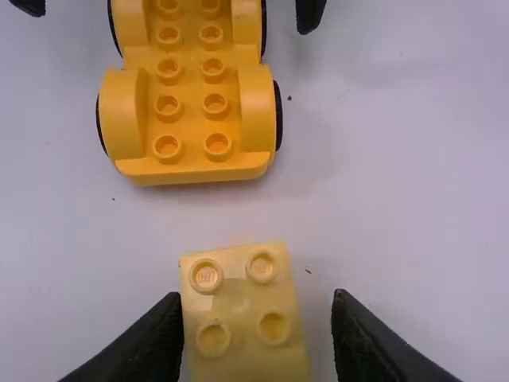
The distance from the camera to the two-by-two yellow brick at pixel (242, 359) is 0.082 metres.
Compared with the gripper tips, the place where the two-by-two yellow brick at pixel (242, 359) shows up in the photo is lower.
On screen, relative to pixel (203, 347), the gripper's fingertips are higher.
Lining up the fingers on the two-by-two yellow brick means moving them 0.004 metres to the left and 0.003 metres down.
